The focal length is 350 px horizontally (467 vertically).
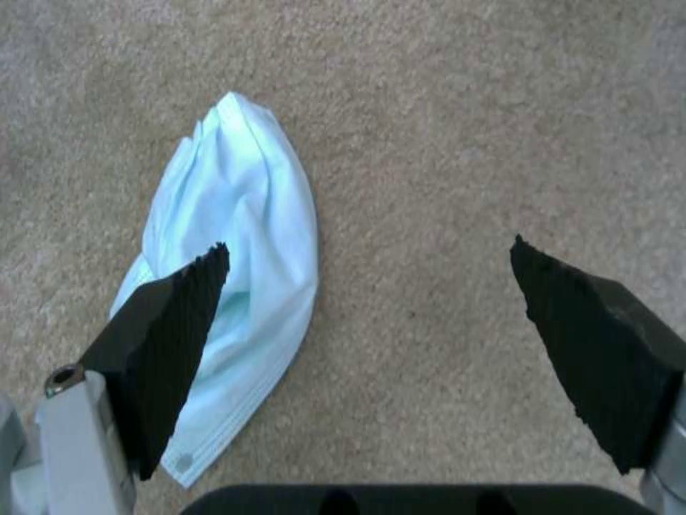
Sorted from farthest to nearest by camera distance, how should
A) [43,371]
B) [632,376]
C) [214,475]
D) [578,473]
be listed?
[43,371], [214,475], [578,473], [632,376]

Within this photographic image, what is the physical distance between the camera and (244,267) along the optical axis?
14.2 cm

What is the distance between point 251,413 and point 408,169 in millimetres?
112

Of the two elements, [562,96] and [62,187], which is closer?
[562,96]

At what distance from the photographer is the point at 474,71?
0.573 ft

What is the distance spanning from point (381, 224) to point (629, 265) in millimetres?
106

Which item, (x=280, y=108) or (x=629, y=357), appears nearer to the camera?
(x=629, y=357)

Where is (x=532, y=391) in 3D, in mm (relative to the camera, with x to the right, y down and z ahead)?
(78, 42, 143)

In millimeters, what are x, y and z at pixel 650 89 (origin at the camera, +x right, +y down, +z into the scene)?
(142, -58, 159)

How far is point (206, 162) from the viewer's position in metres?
0.149

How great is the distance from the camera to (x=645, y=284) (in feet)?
0.474

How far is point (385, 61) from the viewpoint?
7.22 inches

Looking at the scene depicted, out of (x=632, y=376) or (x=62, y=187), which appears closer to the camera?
(x=632, y=376)

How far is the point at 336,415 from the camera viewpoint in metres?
0.154

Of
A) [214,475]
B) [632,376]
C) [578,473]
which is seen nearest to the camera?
[632,376]

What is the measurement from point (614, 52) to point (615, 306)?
132mm

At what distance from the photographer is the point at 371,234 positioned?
16.7cm

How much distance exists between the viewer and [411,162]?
0.171 meters

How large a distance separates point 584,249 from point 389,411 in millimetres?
100

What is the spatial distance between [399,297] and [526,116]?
9.0 cm

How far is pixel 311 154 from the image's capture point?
17.9 cm

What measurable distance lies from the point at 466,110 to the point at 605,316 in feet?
0.359

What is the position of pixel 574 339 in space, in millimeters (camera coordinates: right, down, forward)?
(63, 17, 94)
